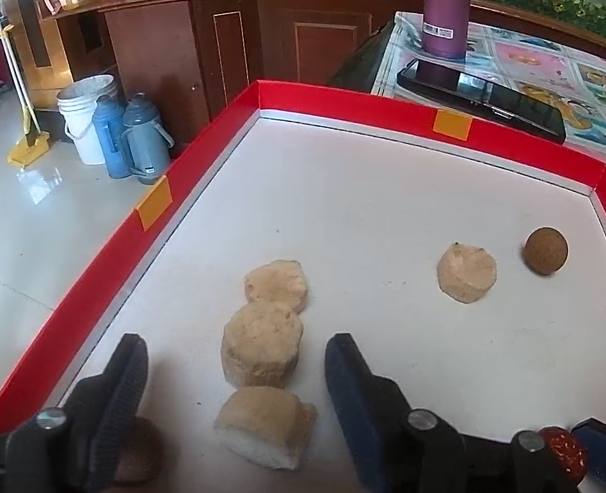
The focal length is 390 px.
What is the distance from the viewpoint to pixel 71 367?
11.9 cm

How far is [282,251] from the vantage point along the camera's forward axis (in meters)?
0.17

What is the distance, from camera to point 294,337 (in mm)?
115

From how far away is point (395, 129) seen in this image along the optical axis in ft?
0.80

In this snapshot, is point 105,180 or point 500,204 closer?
point 500,204

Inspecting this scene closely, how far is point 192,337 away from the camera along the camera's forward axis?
5.53 inches

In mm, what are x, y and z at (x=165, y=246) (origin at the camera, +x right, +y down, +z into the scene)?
(-62, 0, 171)

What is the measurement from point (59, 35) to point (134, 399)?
6.588 feet

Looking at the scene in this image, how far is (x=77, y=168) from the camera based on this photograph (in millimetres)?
1643

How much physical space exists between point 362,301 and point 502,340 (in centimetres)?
6.3

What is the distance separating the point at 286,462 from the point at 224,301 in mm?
72

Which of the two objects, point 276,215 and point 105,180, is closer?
point 276,215

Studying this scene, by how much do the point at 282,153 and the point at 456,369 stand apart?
0.15 meters

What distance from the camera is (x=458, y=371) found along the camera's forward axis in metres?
0.14

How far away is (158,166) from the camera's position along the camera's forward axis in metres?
1.50

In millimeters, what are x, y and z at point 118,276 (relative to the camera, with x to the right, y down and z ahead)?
(-71, 12, 141)

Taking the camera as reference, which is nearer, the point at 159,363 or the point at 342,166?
the point at 159,363

